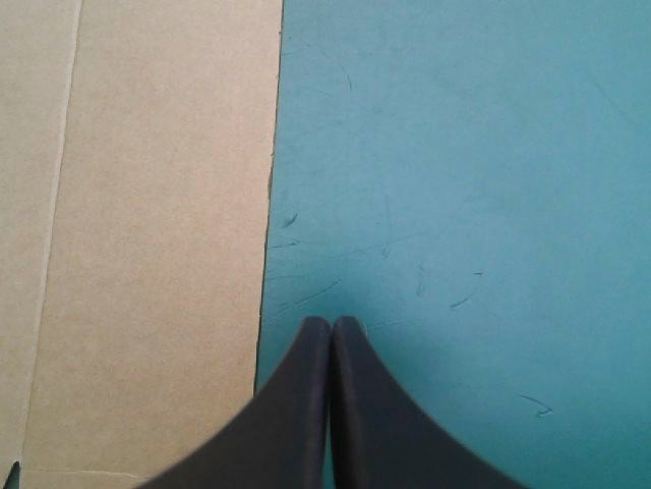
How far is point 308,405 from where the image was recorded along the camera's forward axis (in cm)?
8.1

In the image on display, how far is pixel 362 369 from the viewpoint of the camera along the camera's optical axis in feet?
0.304

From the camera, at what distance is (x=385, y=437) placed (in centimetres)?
7.2

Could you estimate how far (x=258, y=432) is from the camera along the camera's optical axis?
0.072 meters

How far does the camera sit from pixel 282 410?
0.079 m

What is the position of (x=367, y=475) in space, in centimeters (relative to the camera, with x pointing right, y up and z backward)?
(0.5, -3.1, -6.2)

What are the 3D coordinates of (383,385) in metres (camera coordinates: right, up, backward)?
(0.010, -0.029, -0.088)

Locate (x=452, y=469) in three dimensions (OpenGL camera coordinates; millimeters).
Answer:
(16, -31, -63)

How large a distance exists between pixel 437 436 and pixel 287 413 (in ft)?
0.075

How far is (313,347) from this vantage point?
0.100m

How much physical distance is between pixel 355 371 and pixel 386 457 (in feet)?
0.085

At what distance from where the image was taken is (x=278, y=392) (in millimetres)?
85

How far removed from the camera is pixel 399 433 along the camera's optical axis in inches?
2.86

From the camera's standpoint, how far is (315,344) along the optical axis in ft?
0.333
